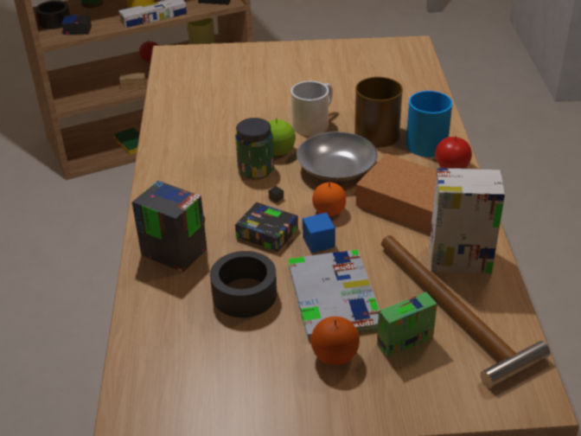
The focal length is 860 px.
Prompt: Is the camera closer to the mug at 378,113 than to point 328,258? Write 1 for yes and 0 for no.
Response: 0

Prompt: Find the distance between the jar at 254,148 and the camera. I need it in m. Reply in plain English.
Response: It's 1.57 m away.

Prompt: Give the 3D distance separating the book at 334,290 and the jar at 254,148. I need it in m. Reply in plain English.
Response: I get 0.35 m.

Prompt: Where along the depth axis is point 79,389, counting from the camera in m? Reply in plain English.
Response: Close to 2.10 m.

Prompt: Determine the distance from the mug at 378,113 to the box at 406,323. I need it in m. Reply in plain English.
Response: Roughly 0.54 m.

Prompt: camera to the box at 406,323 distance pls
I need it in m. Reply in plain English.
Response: Its depth is about 1.24 m.

